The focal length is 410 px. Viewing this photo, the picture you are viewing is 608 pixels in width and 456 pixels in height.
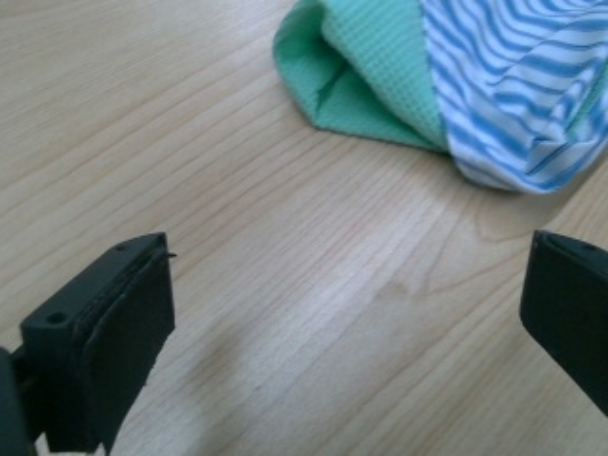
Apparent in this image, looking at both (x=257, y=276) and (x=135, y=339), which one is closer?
(x=135, y=339)

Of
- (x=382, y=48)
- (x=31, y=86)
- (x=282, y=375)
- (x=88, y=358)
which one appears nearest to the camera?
(x=88, y=358)

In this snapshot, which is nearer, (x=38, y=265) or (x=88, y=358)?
(x=88, y=358)

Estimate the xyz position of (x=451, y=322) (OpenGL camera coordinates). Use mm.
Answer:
(45, -29, -125)

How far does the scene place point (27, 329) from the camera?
58mm

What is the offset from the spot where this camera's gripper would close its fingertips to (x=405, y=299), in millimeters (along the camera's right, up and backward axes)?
(23, -15, -15)

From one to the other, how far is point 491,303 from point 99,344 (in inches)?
4.34

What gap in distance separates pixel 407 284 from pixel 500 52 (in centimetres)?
10.7

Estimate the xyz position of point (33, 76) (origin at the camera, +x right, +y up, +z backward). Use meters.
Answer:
(-0.119, 0.067, -0.180)

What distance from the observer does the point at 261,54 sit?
0.603ft

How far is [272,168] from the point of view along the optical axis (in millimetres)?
154

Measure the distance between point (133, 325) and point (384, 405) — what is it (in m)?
0.073

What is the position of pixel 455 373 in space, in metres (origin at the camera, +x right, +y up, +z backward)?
(0.043, -0.042, -0.118)

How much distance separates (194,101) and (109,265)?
4.42 inches

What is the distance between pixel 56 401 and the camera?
61mm

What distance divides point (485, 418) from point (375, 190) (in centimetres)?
7.9

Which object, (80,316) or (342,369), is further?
(342,369)

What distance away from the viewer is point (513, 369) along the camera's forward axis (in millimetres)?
118

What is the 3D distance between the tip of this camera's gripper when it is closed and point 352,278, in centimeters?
2.2

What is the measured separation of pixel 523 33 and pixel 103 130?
0.180 meters

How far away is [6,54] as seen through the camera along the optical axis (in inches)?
7.39

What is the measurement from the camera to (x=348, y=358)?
0.397 feet

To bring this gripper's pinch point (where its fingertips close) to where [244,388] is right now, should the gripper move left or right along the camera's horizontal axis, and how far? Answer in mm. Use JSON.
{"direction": "left", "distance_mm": 26}

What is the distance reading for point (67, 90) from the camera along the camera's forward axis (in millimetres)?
176

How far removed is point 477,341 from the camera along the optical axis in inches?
4.80

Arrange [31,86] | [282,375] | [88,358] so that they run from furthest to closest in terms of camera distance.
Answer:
[31,86] > [282,375] > [88,358]

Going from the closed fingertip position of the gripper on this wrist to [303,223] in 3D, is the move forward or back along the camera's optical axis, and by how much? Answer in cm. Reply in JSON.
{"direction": "forward", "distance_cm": 2.9}
